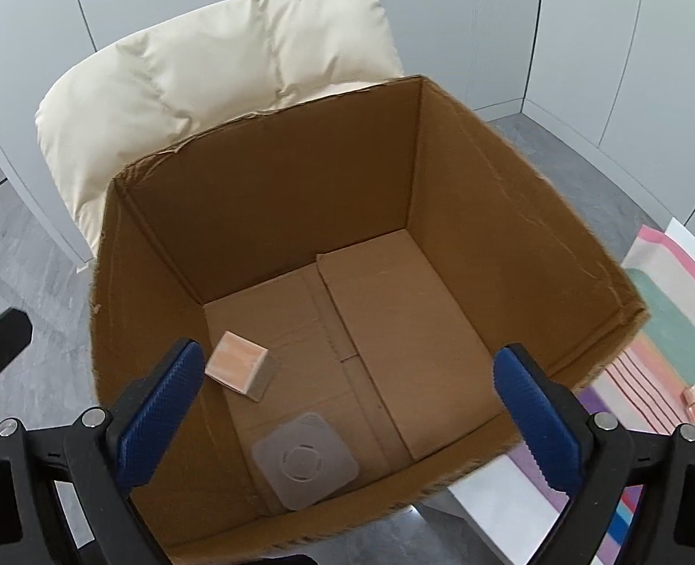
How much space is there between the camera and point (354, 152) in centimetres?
32.3

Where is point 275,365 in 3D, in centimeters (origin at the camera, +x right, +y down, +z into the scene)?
(-7.5, 8.8, 36.0)

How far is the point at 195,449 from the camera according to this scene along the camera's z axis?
0.765ft

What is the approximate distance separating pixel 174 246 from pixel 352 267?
0.681 ft

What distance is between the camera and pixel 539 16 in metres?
0.94

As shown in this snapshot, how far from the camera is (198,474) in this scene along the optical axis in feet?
0.70

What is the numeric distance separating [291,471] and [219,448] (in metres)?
0.07

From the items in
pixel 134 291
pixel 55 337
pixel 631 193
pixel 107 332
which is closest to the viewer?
pixel 107 332

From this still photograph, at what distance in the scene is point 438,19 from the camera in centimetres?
85.2

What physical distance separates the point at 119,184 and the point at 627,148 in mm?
1453

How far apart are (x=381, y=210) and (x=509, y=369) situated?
1.088 ft

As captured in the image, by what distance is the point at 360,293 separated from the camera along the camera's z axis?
0.41 m

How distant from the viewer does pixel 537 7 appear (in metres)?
0.91

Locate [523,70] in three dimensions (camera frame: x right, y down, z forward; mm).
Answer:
(750, -869, 1152)

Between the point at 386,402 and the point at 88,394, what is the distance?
36.53 inches

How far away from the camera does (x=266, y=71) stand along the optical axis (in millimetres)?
405

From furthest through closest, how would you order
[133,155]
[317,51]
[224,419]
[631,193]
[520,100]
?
[520,100]
[631,193]
[317,51]
[133,155]
[224,419]

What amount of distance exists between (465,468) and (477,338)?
0.889 ft

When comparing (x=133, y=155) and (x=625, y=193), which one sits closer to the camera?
(x=133, y=155)

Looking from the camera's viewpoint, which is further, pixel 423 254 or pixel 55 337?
pixel 55 337

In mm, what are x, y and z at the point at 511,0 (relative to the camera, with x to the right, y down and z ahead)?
(603, -992, 860)

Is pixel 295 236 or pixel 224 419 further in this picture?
pixel 295 236

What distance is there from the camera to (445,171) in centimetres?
31.8
